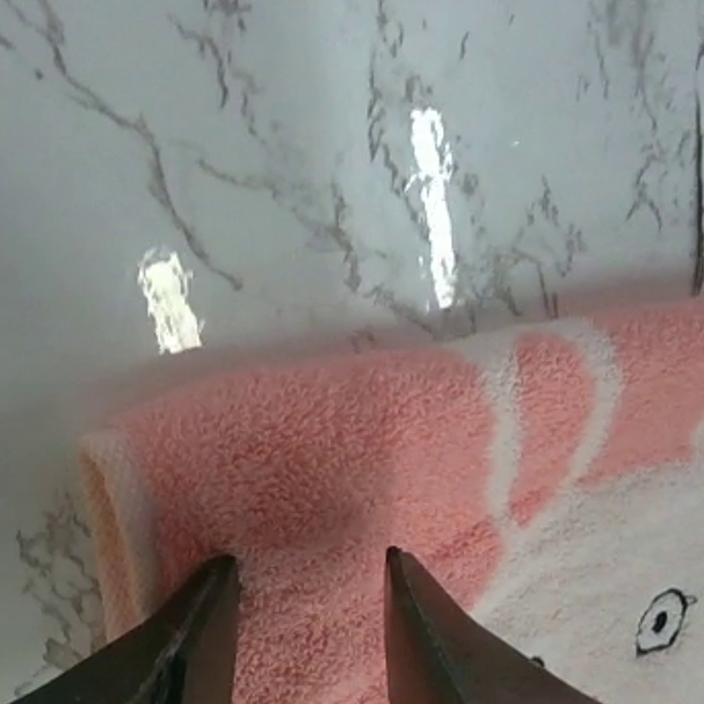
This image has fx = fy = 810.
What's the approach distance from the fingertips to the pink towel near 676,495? Approx. 4.1 cm.
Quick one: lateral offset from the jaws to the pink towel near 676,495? Right: 9.2 cm.
